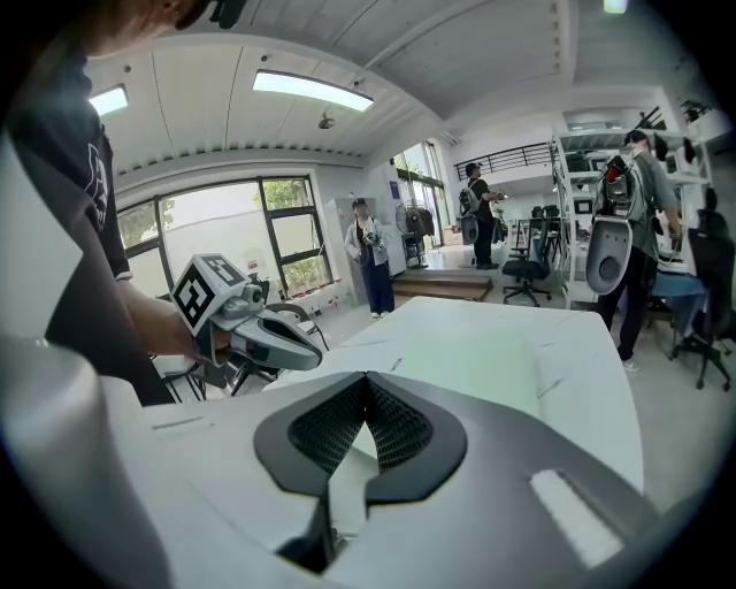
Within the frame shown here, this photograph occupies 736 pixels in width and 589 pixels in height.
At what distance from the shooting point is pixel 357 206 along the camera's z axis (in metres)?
2.01

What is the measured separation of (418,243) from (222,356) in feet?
14.36

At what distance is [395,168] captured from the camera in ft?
13.26

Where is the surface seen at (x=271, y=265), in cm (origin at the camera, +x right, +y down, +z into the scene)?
(-163.8, -39.6, 272.1)

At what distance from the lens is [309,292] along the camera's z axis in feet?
9.52

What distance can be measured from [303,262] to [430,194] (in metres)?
4.70

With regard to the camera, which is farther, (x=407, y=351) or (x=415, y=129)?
(x=415, y=129)

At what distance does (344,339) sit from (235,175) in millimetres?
3002

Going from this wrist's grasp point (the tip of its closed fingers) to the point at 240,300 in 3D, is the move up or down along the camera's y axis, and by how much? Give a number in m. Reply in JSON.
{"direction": "up", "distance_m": 0.038}

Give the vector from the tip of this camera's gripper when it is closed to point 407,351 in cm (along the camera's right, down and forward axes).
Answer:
(11.0, 11.4, 33.4)

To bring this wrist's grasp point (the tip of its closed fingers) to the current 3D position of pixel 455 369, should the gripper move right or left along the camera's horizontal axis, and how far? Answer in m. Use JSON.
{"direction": "right", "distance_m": 0.196}

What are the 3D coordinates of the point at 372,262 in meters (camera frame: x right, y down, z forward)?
(0.042, -0.326, 2.192)

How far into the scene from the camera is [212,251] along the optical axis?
2.13 meters

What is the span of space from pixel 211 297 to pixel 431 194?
6.40 m

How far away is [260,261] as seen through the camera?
2.15 metres

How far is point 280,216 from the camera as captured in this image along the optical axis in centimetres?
270.9

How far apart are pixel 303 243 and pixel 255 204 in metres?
1.07

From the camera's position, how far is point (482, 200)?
80.84 inches

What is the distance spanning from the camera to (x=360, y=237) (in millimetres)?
2107

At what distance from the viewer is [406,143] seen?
2525 millimetres

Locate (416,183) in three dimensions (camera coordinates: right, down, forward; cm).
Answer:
(147.8, -322.8, 478.7)

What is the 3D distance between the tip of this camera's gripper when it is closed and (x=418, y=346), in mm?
383

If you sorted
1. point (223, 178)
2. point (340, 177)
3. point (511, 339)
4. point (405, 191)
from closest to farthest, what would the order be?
point (511, 339), point (223, 178), point (340, 177), point (405, 191)

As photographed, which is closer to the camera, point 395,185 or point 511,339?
point 511,339

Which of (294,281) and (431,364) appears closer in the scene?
(431,364)

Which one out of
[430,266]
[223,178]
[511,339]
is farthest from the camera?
[430,266]

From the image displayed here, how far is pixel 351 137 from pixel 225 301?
3.46 m
